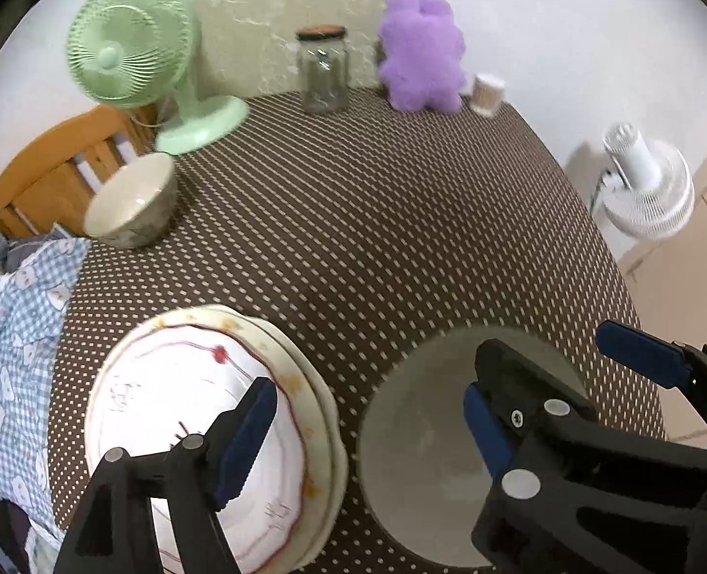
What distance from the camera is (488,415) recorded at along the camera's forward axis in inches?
3.04

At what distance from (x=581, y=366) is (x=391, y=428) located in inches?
8.27

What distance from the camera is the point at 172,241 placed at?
28.5cm

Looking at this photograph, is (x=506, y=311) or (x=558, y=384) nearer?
(x=558, y=384)

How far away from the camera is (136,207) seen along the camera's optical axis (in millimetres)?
281

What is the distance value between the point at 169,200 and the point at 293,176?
143 millimetres

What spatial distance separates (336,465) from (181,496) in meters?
0.12

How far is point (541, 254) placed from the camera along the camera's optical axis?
0.28 meters

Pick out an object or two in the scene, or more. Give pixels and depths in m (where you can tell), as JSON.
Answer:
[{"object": "large grey-green bowl", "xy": [414, 449]}, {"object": "purple plush toy", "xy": [422, 55], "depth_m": 0.335}, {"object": "small patterned bowl", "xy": [131, 206], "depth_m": 0.278}, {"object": "wooden chair", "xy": [58, 167]}, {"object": "small white container", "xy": [487, 94], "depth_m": 0.383}, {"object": "white fan", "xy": [648, 181]}]

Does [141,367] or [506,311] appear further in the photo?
[506,311]

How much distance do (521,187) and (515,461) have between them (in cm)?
37.3

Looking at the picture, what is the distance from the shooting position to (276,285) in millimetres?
255

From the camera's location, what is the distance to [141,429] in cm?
16.4

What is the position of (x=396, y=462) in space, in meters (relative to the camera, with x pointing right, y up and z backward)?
(0.019, -0.081, -0.121)

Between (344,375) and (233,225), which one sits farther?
(233,225)

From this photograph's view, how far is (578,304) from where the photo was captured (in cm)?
24.3

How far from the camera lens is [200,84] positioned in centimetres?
41.5

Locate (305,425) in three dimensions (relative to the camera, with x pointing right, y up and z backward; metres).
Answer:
(-0.028, -0.079, -0.158)
